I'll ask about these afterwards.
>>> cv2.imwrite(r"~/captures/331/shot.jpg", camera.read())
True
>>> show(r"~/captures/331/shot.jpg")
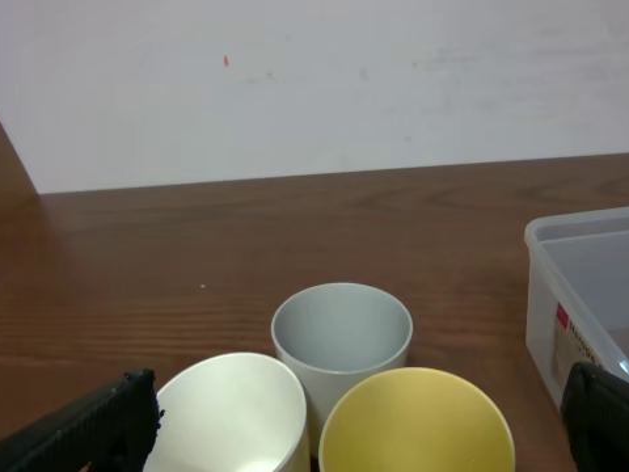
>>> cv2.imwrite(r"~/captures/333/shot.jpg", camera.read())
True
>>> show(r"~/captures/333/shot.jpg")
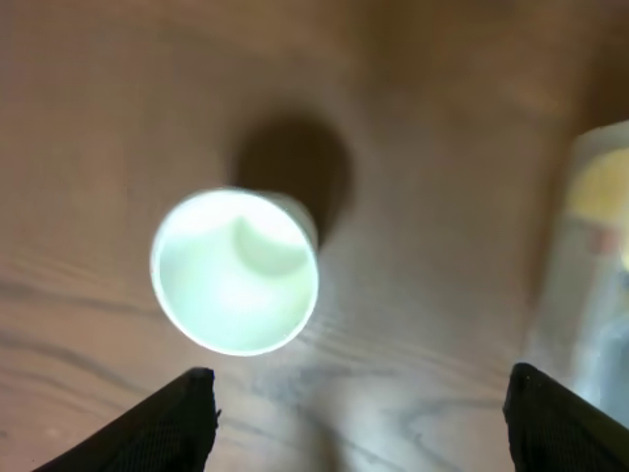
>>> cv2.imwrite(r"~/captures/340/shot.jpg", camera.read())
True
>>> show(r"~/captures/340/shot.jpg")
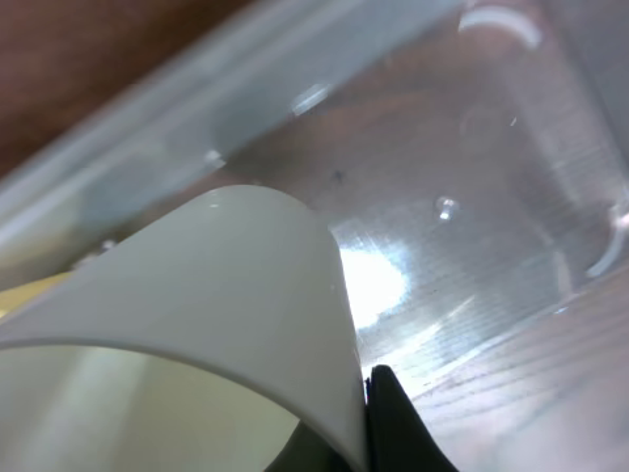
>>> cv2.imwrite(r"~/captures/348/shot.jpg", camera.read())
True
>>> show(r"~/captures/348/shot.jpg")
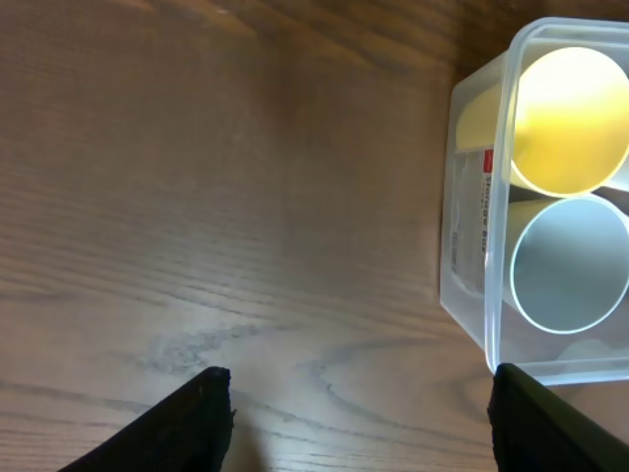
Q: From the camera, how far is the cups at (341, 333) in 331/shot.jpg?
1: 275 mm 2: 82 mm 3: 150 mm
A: 1
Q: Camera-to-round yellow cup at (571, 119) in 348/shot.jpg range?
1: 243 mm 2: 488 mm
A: 1
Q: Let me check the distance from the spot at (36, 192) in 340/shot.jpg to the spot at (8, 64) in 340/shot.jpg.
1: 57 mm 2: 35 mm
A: 1
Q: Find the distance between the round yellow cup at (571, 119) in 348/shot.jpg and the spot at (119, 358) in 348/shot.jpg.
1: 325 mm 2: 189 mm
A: 1
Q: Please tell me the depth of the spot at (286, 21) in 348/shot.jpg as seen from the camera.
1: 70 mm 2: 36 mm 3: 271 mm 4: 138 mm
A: 3
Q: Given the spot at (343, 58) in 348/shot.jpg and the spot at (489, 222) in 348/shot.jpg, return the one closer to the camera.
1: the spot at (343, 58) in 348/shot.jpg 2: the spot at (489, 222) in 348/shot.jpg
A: 2
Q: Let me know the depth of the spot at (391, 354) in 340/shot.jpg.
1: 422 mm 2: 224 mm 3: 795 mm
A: 2
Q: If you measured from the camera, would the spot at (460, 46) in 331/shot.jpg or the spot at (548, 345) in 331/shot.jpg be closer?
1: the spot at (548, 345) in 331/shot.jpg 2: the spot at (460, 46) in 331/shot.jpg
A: 1
